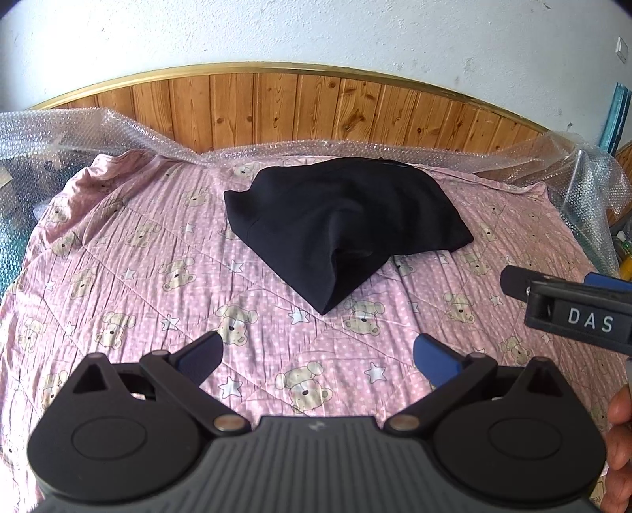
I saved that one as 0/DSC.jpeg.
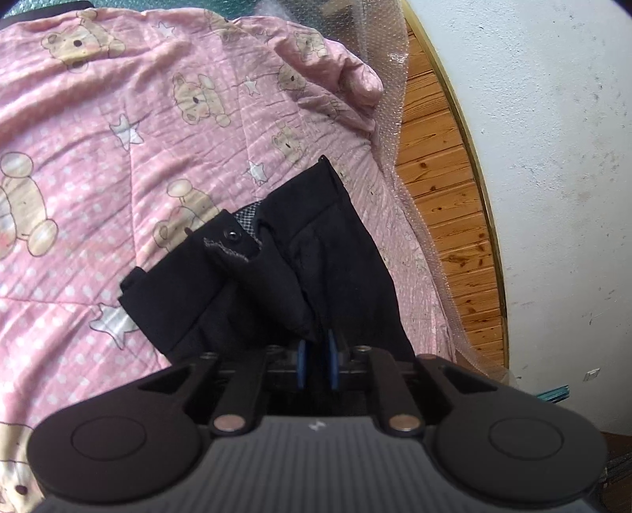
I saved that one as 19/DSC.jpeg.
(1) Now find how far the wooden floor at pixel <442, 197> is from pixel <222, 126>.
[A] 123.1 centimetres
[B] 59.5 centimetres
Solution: B
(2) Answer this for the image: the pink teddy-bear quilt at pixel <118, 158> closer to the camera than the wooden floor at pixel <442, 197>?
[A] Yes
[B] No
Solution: A
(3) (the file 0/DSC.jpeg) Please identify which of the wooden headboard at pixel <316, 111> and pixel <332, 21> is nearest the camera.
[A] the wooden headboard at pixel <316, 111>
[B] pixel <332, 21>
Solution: B
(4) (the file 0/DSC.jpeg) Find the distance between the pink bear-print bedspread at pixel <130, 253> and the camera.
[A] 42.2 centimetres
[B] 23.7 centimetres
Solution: A
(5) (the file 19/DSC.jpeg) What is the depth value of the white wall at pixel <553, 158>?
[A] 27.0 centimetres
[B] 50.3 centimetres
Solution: B
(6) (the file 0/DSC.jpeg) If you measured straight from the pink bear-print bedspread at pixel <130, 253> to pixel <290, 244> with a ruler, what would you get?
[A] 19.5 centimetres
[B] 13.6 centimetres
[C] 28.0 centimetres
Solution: C
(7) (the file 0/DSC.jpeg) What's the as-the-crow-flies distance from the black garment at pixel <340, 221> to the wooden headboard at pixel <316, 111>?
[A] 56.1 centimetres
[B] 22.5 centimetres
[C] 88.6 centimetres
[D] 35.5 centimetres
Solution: D
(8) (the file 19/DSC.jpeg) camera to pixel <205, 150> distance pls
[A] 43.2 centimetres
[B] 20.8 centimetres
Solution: B
